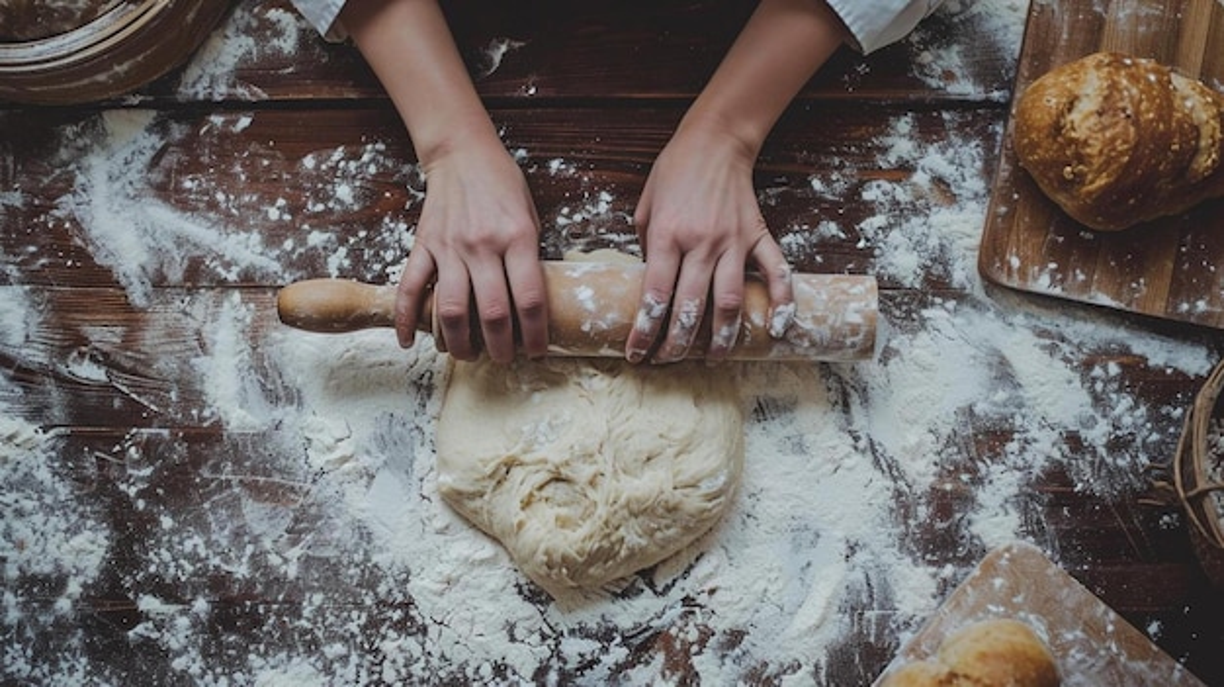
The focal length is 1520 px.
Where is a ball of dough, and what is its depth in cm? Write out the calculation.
Position in the image: (587, 460)
Opposite edges: (438, 460), (740, 460)
Apparent size = 740 - 438 = 302 px
Actual size: about 21.1 cm
Depth = focal length * actual size / apparent size = 1520 * 21.1 / 302 = 106.2 cm
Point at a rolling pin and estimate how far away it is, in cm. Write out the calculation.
Position in the image: (611, 314)
Opposite edges: (276, 302), (874, 320)
Apparent size = sqrt((874 - 276)^2 + (320 - 302)^2) = 598 px
Actual size: about 40.9 cm
Depth = focal length * actual size / apparent size = 1520 * 40.9 / 598 = 104.0 cm
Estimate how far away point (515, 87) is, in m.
1.146
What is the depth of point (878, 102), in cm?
114.2
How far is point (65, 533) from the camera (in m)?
1.124
